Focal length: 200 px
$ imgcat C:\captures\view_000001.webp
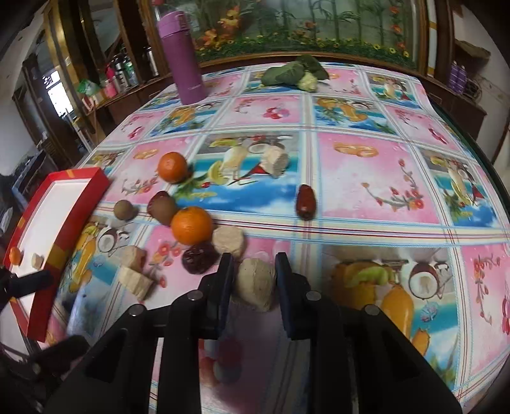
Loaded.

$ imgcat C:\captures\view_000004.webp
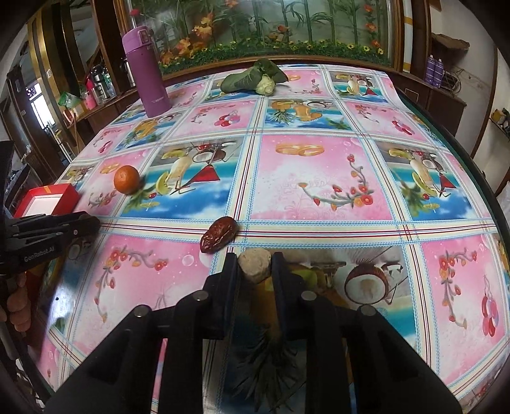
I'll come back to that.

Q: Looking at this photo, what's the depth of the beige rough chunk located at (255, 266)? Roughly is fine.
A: Maybe 0.12 m.
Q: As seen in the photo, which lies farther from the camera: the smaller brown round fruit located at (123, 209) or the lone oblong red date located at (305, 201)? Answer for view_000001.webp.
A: The smaller brown round fruit sits farther back.
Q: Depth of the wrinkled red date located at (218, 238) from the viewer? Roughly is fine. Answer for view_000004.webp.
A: Close to 0.14 m.
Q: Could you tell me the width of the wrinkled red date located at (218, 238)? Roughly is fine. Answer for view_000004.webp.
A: Probably around 0.02 m.
